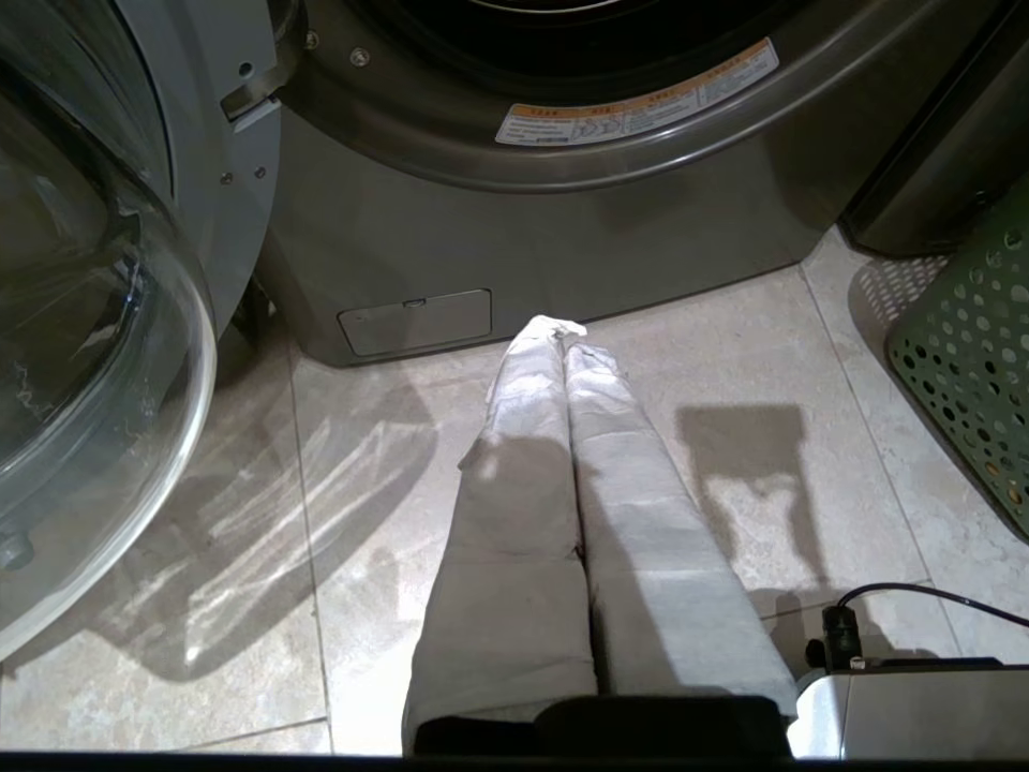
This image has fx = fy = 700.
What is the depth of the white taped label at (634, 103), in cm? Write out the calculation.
True size ≈ 23.7 cm
Opposite edges: (496, 140), (776, 67)
Size in pixels = √((776 - 496)² + (140 - 67)²) = 289 px
Distance from the camera = focal length · true size / size in pixels = 700 · 23.7 / 289 = 57.4 cm
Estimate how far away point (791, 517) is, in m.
0.77
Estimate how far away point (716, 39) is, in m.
0.54
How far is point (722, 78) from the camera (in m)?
0.56
